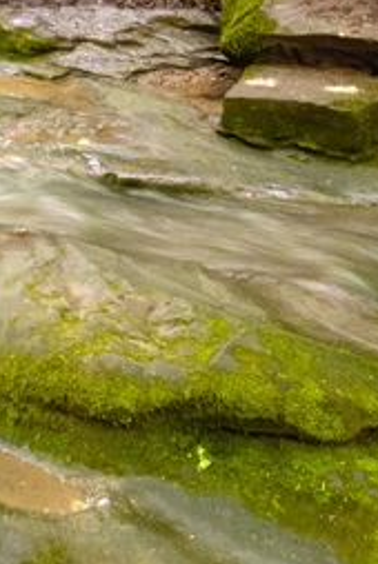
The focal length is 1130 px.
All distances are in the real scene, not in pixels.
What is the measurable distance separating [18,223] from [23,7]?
409cm

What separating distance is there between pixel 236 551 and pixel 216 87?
479 centimetres

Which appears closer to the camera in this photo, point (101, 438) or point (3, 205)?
point (101, 438)

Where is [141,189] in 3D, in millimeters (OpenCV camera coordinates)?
(-282, -547, 6668)

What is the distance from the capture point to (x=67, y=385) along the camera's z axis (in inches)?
167

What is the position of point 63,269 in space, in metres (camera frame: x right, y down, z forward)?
(-0.52, -0.05, 4.73)

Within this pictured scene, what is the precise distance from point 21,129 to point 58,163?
2.15 feet

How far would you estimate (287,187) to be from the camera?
23.1 ft

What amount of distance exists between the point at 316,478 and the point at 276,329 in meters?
0.68

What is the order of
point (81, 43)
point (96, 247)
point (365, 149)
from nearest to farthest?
point (96, 247) < point (365, 149) < point (81, 43)

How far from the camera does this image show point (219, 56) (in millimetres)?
8531

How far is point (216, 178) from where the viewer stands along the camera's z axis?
6.98m

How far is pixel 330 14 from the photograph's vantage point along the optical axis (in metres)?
7.88

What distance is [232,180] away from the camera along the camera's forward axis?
701cm

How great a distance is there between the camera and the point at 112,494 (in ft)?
13.4

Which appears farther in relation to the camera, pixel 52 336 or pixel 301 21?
pixel 301 21

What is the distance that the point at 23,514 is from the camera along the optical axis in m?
4.02

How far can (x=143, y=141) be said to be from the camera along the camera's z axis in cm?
735

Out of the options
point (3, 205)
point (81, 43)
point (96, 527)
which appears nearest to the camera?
point (96, 527)

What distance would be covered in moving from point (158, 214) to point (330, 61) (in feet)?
7.18

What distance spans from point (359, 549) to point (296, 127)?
382cm

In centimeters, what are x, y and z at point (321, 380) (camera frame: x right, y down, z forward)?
(51, 38, 438)
